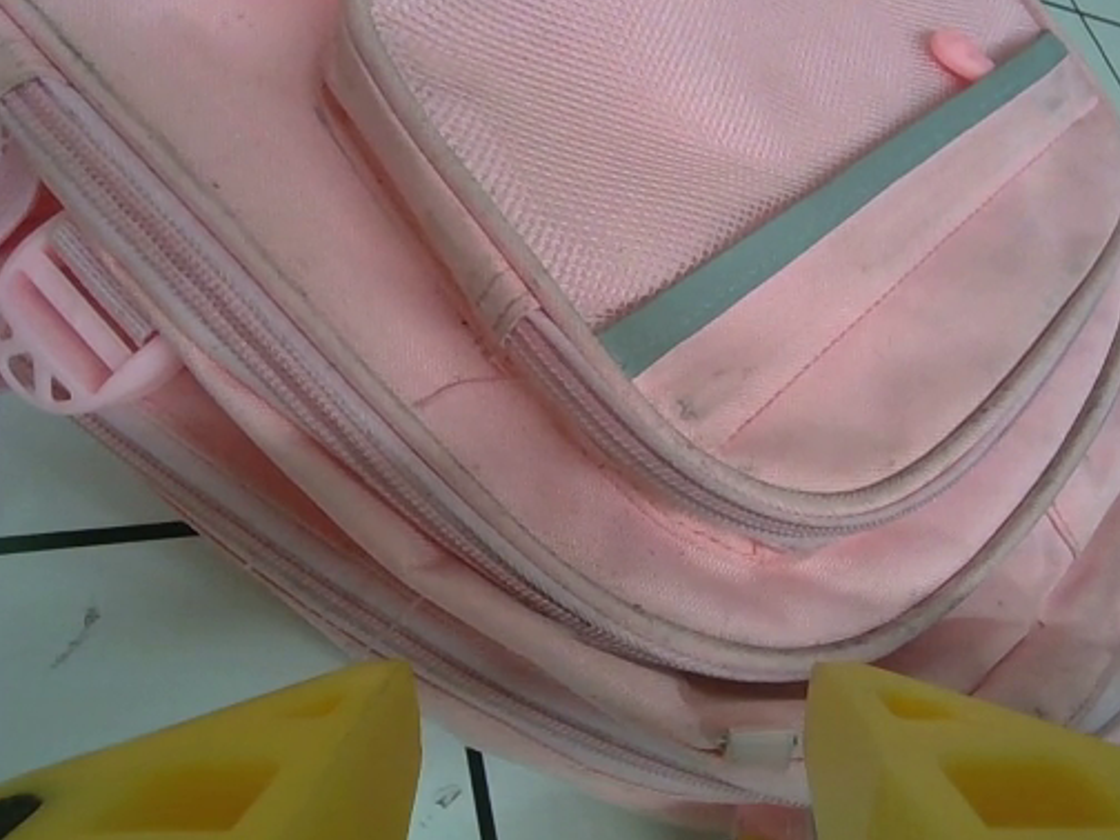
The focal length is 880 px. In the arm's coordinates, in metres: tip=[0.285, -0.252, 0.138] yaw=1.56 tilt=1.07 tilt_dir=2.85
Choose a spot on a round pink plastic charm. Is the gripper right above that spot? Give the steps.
Round pink plastic charm: at (963, 56)
Where the gripper would land: (341, 805)
Offset right in the image: about 0.109 m
Offset up in the image: about 0.174 m
Image right, in the arm's axes = (cos(yaw), sin(yaw)) = (cos(1.56), sin(1.56)) = (0.011, 1.000)
Image up, in the arm's axes = (-sin(yaw), cos(yaw)) = (-1.000, 0.011)
Move = offset right * image right + offset up * image up = 0.109 * (0.011, 1.000) + 0.174 * (-1.000, 0.011) = (-0.173, 0.111) m
Goal = tip + move = (0.285, -0.252) + (-0.173, 0.111) = (0.112, -0.141) m
Distance to move = sqrt((-0.173)^2 + 0.111^2) = 0.206 m
Lined up (within 0.02 m)? 0.206 >= 0.02, so no
